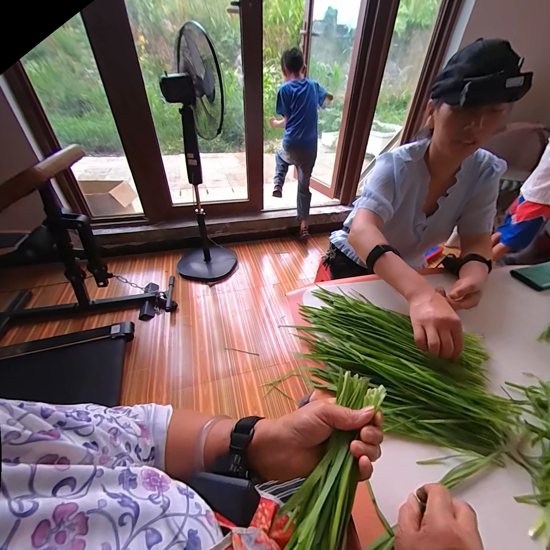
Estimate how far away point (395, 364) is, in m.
0.444
